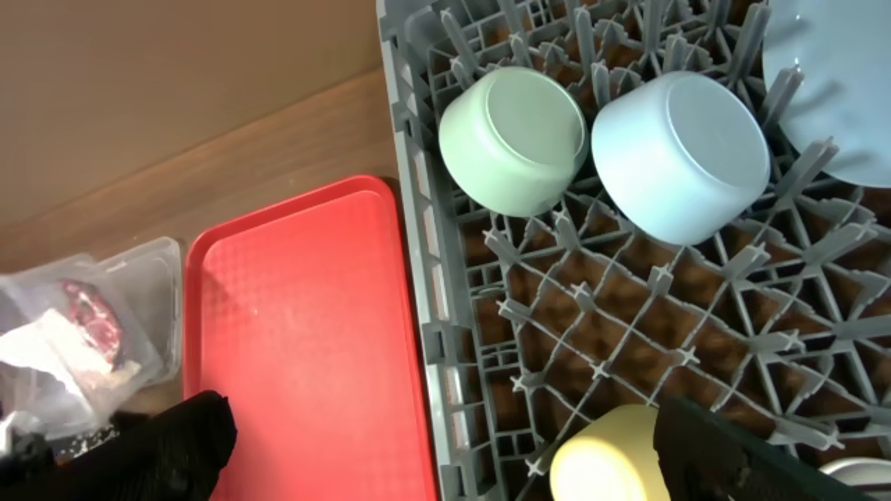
Q1. Is the light blue bowl located at (680, 153) more than 30 cm wide, edge to edge? Answer yes or no.
A1. no

Q2. What's the range from the camera to the light blue bowl located at (680, 153), in centimetres?
A2. 26.4 cm

Q3. Tell me the distance between the camera and the light blue plate located at (836, 63). I need it in centimetres.
A3. 29.5 cm

Q4. How far is it from the light blue plate located at (836, 63) over to the pale green bowl located at (514, 124), in centimetres?
A4. 21.3 cm

